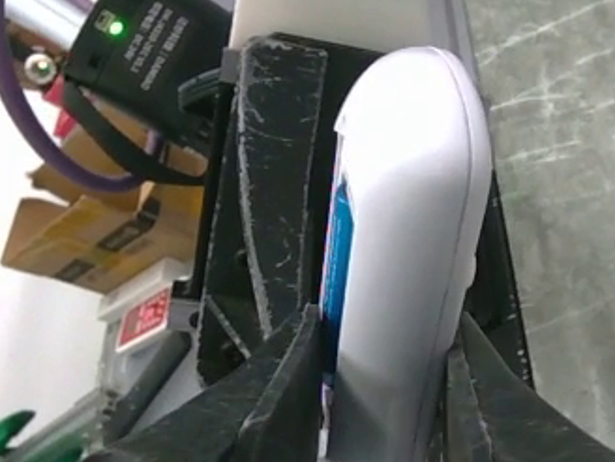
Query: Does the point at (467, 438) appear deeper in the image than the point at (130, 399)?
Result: no
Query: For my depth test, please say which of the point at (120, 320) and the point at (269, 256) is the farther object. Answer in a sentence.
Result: Of the two, the point at (120, 320) and the point at (269, 256), the farther is the point at (120, 320).
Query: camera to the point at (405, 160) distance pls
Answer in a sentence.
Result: The distance between the lens and the point at (405, 160) is 10.3 cm.
